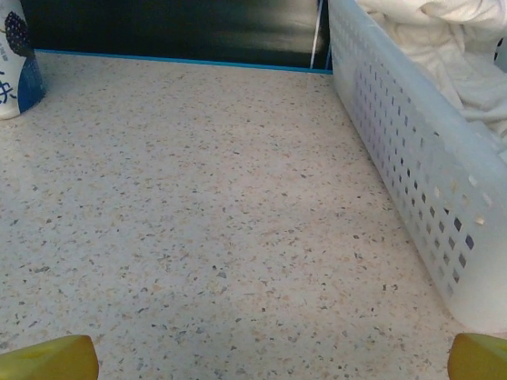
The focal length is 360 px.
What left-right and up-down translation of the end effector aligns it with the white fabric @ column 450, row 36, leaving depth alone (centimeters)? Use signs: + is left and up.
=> -17, 8
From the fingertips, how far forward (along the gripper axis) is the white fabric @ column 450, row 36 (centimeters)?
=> 31
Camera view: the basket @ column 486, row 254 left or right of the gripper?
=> right
